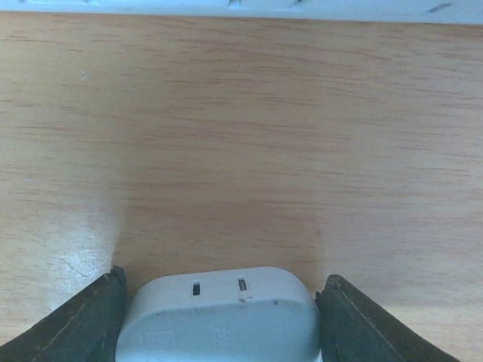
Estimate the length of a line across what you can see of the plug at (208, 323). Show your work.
Real size ≈ 4.9 cm
Edges: (124, 323), (318, 323)
Apparent size = 318 − 124 = 194 px
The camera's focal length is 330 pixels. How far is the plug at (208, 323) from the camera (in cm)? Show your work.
Depth = focal length × real size ÷ apparent size = 330 × 4.9 ÷ 194 = 8.3 cm
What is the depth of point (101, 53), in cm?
8.2
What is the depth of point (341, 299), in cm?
8.0
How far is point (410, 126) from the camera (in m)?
0.091
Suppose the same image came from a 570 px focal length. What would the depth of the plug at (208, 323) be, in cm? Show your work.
Depth = focal length × real size ÷ apparent size = 570 × 4.9 ÷ 194 = 14.4 cm
